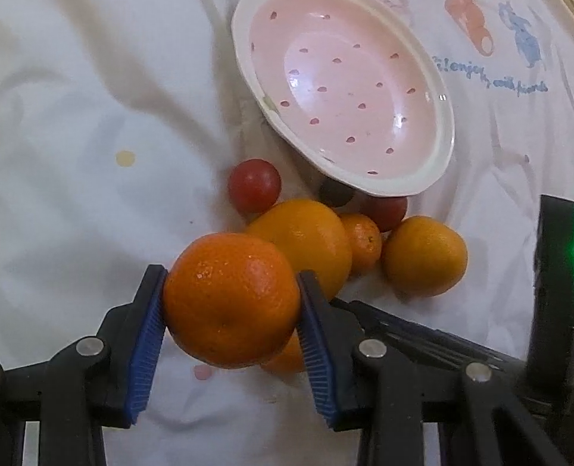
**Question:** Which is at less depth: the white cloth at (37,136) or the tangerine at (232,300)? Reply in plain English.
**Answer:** Comparing the white cloth at (37,136) and the tangerine at (232,300), the smaller distance from the camera belongs to the tangerine.

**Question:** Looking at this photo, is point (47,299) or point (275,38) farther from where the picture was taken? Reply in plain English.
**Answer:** Of point (47,299) and point (275,38), the more remote from the camera is point (275,38).

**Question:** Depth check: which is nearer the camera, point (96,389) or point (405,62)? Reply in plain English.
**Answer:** Between point (405,62) and point (96,389), the nearer to the camera turns out to be point (96,389).

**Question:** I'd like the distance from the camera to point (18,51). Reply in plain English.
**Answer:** The z-distance from the camera to point (18,51) is 0.144 m.

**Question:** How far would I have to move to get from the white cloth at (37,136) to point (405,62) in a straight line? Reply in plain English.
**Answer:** The real-world distance between the white cloth at (37,136) and point (405,62) is approximately 0.299 m.

